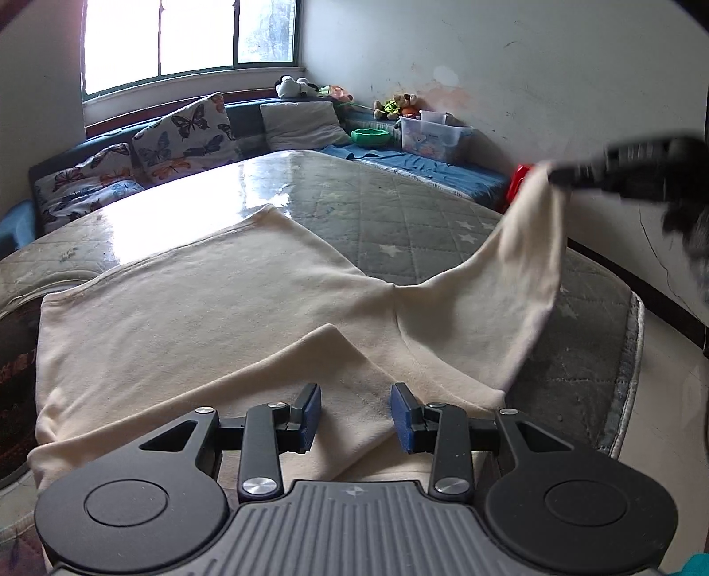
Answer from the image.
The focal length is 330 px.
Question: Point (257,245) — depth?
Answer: Approx. 30.5 cm.

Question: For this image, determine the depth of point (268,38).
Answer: Approx. 223.8 cm.

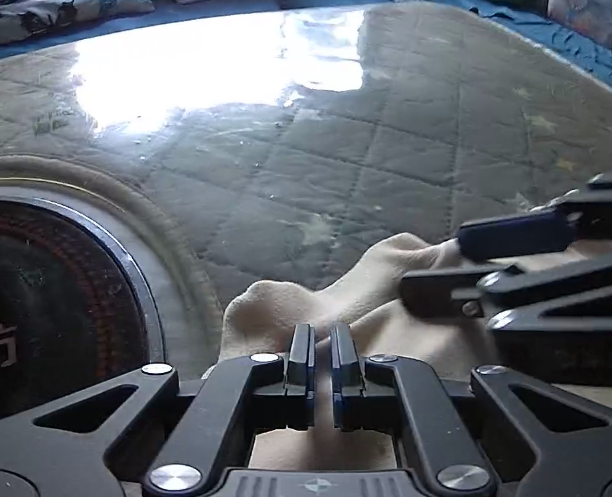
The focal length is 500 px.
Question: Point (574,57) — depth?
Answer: Approx. 141.7 cm.

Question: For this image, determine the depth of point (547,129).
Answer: Approx. 35.1 cm.

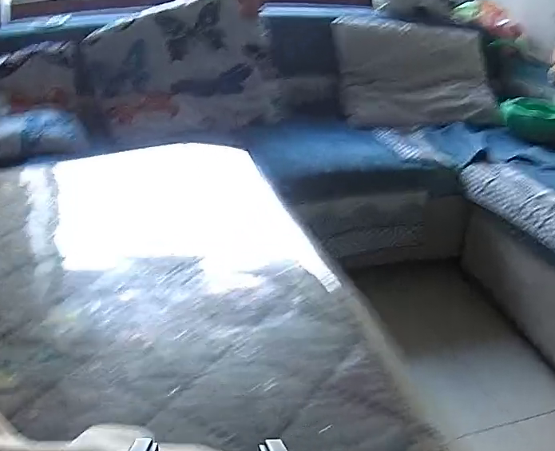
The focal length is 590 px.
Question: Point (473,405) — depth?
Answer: Approx. 125.2 cm.

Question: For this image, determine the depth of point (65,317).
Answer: Approx. 31.3 cm.

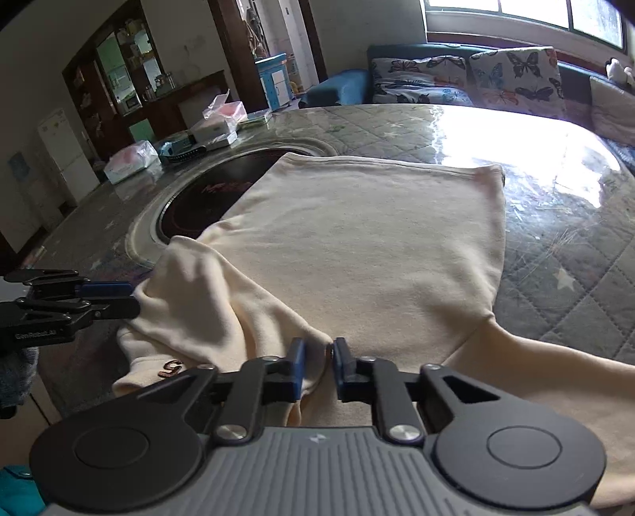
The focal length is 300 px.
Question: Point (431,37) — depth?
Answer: Approx. 153.1 cm.

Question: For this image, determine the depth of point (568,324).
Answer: Approx. 14.2 cm.

